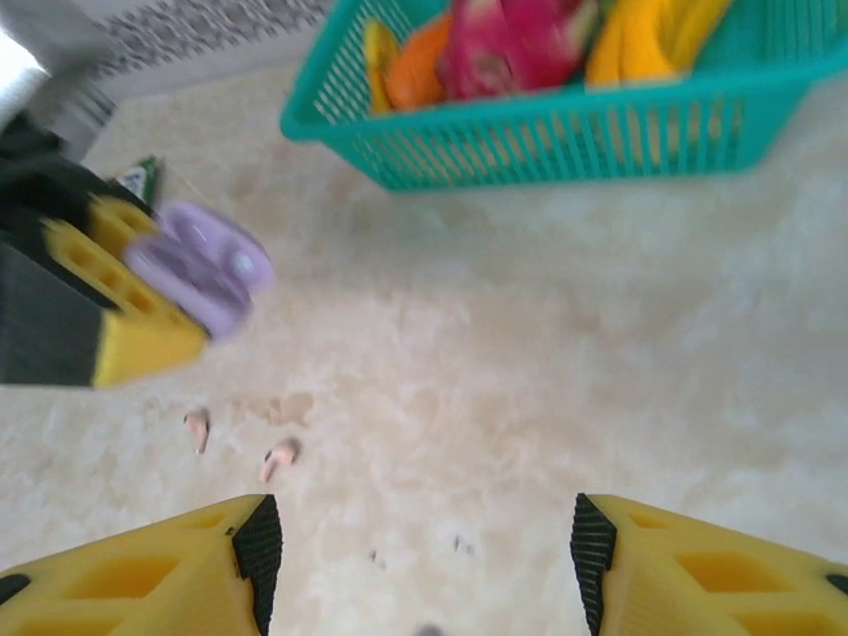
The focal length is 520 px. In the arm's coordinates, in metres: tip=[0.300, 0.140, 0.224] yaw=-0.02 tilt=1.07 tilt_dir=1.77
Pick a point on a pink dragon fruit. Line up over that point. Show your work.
Pink dragon fruit: at (508, 47)
Spot straight below the gripper: (583, 609)
Gap right in the picture ≈ 0.018 m (measured in the arm's xy plane; from this camera angle, the point appears left of the landing spot)
Gap up in the picture ≈ 0.326 m
Picture right, in the arm's axes = (cos(yaw), sin(yaw)) = (cos(-0.02), sin(-0.02)) = (1.000, -0.020)
Picture up, in the arm's axes = (-sin(yaw), cos(yaw)) = (0.020, 1.000)
Move = gap right × picture right + gap up × picture up = 0.018 × (1.000, -0.020) + 0.326 × (0.020, 1.000) = (0.025, 0.326) m
Goal = tip + move = (0.300, 0.140) + (0.025, 0.326) = (0.325, 0.466) m
Length of the move = √(0.025² + 0.326²) = 0.327 m
Lined up before moving (within 0.02 m)? 0.327 ≥ 0.02, so no
